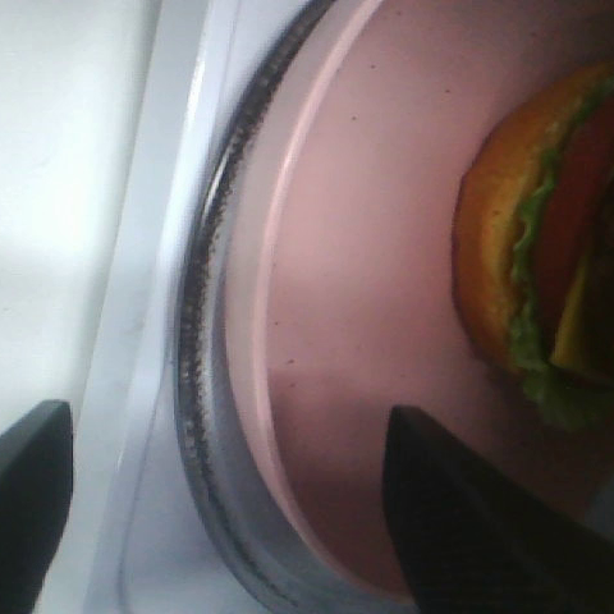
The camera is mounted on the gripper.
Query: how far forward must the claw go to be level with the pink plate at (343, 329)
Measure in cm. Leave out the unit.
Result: 6.5
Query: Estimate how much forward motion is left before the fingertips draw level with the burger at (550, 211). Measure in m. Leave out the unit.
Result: 0.075
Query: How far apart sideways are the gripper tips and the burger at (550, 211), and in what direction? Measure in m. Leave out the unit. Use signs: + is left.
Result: -0.090
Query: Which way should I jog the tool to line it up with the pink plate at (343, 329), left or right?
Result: right
